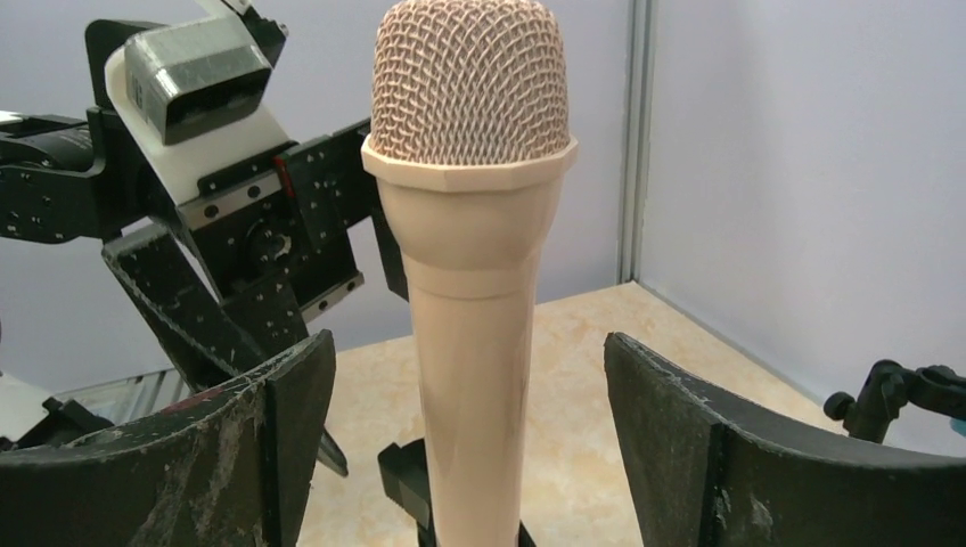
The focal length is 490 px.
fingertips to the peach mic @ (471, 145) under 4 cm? Nope.
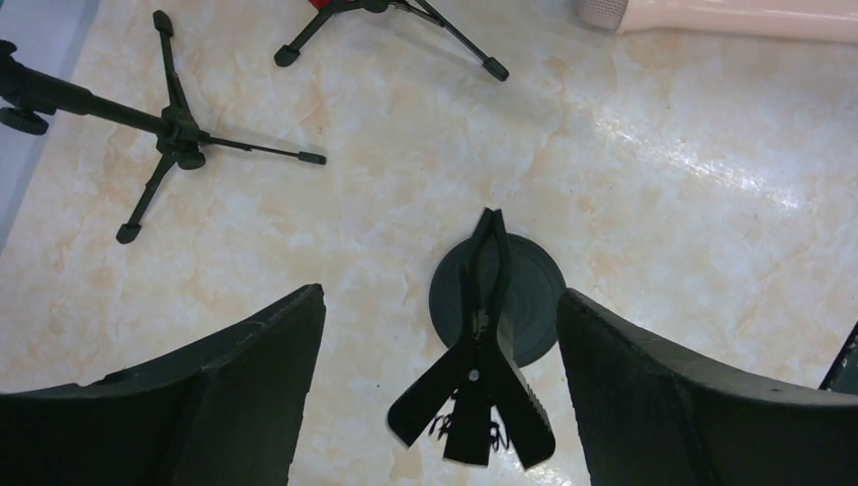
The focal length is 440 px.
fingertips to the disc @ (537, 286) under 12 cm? Nope.
